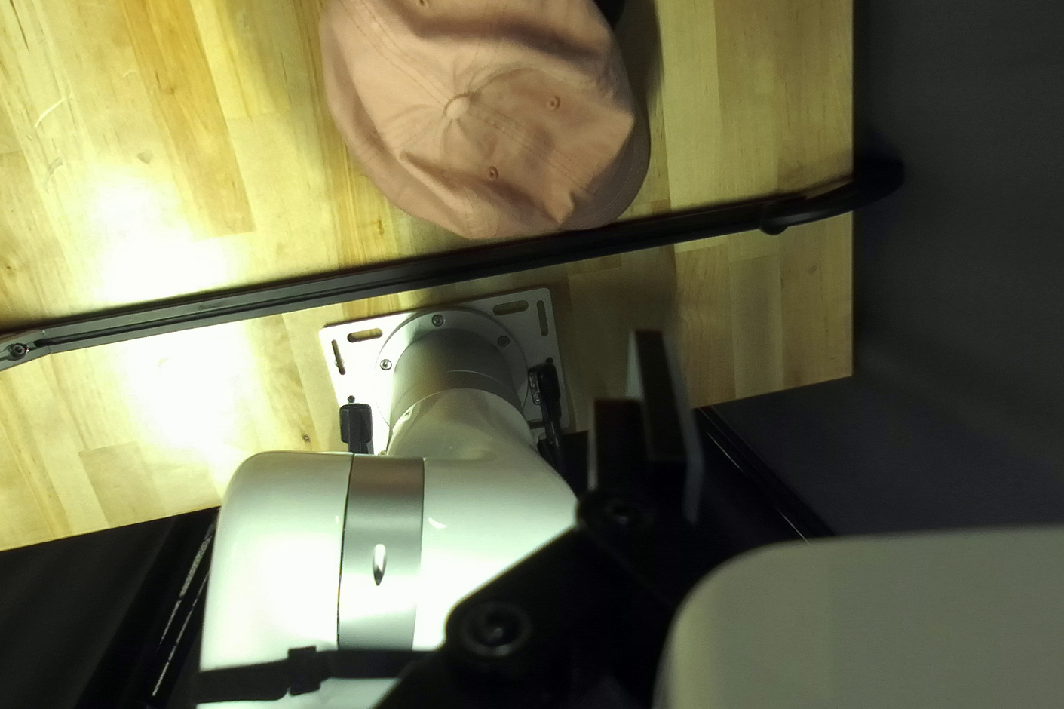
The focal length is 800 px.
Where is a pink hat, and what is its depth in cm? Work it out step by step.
Pixel: (480, 100)
Opposite edges: (330, 110), (641, 110)
Span in the image = 641 − 330 = 311 px
Physical span ≈ 19.1 cm
Depth = focal length × physical span ÷ span in the image = 800 × 19.1 ÷ 311 = 49.1 cm
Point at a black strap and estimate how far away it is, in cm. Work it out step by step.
Pixel: (249, 683)
Opposite edges: (196, 690), (410, 650)
Span in the image = √((410 − 196)² + (690 − 650)²) = 218 px
Physical span ≈ 9.6 cm
Depth = focal length × physical span ÷ span in the image = 800 × 9.6 ÷ 218 = 35.2 cm
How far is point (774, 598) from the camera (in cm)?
7.2
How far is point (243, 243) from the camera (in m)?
0.610
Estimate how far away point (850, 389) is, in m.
0.782
